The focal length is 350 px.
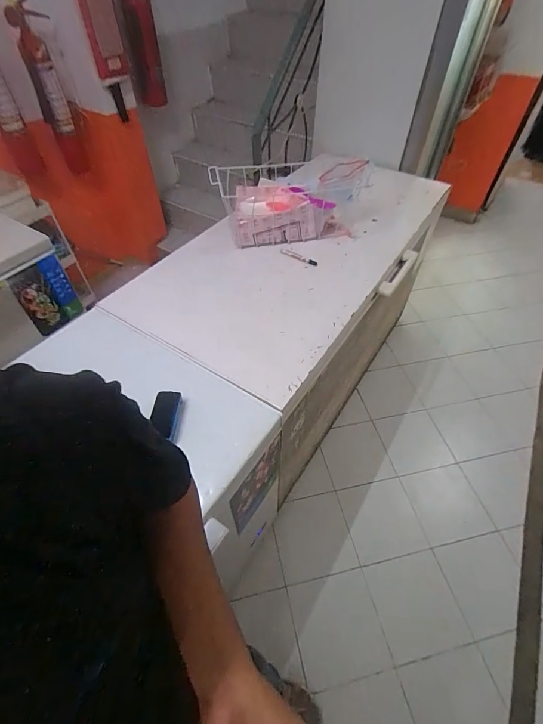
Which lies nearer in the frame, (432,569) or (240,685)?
(240,685)

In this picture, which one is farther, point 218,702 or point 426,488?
point 426,488

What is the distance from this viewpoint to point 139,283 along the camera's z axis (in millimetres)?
1121

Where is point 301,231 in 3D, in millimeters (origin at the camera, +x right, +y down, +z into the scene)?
(104, -460, 1230)

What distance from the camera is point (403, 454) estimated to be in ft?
5.43

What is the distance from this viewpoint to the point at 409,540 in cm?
141.4

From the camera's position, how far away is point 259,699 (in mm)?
302

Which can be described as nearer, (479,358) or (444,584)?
(444,584)

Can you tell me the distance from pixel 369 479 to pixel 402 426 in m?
0.36

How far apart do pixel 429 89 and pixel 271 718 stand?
1.99m

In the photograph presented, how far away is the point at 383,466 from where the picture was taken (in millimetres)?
1607

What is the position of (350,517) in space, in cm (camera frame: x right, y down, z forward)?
(33.3, 65.6, 147.0)

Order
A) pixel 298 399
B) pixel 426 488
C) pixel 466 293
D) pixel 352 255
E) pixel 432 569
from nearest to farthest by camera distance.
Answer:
pixel 298 399
pixel 352 255
pixel 432 569
pixel 426 488
pixel 466 293

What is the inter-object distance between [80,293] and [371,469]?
171.8 centimetres

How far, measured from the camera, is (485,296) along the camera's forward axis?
7.551 ft

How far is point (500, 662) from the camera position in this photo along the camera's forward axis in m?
1.12

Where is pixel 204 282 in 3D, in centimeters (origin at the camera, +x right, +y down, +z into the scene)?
(-22.1, -26.0, 114.7)

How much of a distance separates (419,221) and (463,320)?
1132mm

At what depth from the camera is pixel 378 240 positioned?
4.226 feet

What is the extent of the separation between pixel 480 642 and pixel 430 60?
2102 millimetres

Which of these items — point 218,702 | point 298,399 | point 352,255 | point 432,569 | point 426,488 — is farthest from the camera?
point 426,488

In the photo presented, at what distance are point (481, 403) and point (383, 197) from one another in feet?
4.02

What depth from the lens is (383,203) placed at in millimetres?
1398
